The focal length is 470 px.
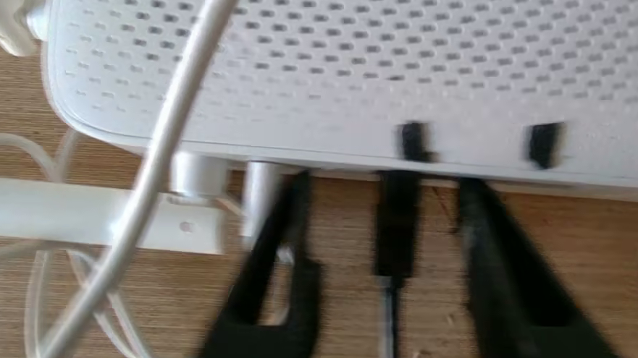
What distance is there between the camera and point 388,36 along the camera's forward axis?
0.119 metres

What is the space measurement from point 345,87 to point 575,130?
6.0cm

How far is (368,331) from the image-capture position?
151 mm

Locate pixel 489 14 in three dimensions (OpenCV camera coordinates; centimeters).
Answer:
(4.4, -4.2, 11.9)

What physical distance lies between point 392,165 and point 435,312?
60mm

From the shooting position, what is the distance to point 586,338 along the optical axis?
7.7 cm

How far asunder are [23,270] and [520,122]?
0.159m

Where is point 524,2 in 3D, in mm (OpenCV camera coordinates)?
(53, -45, 119)

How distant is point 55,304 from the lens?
0.155m

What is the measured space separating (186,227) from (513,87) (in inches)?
3.63

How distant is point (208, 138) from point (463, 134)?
2.52 inches

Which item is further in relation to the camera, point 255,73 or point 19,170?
point 19,170

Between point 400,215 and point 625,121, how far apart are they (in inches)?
2.45

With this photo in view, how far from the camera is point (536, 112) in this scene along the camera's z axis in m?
0.117

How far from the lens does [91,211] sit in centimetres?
12.9

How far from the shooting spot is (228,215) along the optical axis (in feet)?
0.445

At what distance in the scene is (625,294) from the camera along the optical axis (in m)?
0.150

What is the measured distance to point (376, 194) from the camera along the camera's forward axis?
0.513ft

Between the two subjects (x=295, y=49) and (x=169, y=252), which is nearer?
(x=295, y=49)

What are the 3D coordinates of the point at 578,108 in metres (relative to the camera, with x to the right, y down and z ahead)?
(0.067, -0.018, 0.117)

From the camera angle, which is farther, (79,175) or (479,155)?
(79,175)
